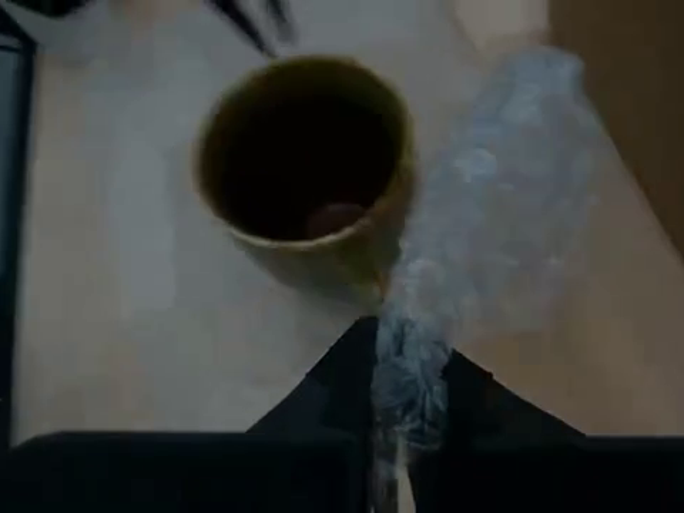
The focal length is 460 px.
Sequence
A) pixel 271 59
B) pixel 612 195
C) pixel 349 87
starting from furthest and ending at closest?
pixel 271 59 > pixel 612 195 > pixel 349 87

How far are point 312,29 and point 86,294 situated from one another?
0.283 meters

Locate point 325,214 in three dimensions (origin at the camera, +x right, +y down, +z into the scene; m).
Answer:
(-0.011, -0.027, 0.295)

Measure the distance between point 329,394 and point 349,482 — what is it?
0.034 metres

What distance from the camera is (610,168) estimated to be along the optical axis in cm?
29.6

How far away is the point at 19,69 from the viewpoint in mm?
457

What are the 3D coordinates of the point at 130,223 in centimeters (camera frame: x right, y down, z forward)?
(-15.9, -2.5, 34.5)

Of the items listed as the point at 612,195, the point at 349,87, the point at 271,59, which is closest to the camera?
the point at 349,87

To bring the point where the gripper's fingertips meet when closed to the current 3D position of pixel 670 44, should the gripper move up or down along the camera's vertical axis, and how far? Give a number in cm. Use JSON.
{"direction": "up", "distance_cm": 12.1}

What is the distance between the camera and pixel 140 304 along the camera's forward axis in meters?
0.313

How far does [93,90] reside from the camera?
16.56 inches

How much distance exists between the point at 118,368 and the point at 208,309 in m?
0.068

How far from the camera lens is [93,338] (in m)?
0.308

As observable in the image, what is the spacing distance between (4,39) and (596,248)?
0.598m

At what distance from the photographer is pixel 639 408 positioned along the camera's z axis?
0.774 ft

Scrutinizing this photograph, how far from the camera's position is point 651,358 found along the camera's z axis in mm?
245

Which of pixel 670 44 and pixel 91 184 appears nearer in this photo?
pixel 670 44

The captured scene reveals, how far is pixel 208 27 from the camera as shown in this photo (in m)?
0.429

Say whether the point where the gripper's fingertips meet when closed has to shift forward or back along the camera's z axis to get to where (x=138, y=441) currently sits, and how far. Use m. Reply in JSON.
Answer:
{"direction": "back", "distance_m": 0.075}

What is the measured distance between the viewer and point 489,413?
2.44 inches

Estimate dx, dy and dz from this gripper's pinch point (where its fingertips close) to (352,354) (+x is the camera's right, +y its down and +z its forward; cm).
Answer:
(-0.8, -0.2, -2.8)

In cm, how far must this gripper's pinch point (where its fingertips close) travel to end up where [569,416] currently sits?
18.1

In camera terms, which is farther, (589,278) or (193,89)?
(193,89)

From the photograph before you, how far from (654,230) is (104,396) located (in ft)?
1.156

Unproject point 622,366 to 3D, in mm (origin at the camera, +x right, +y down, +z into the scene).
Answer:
(149, 59, 246)

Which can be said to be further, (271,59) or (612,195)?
(271,59)

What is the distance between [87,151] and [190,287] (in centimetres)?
17.4
